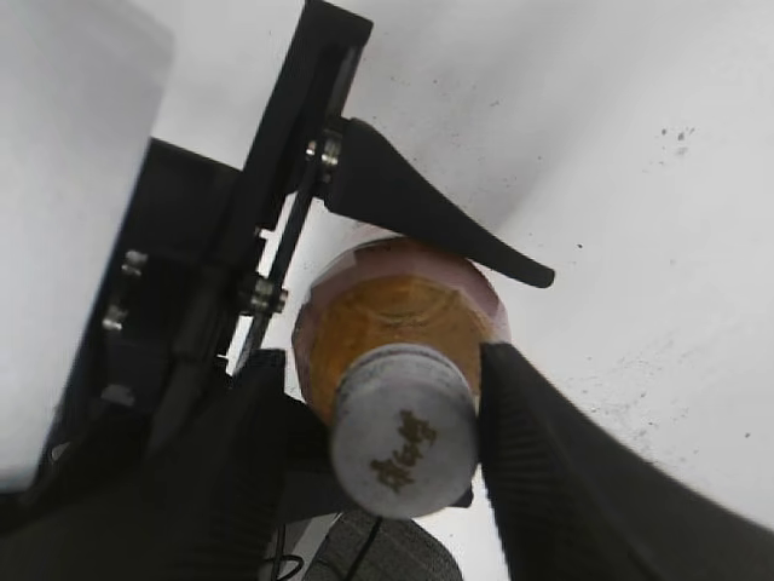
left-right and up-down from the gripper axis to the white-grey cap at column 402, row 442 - 0.3 cm to the right, then 0.2 cm down
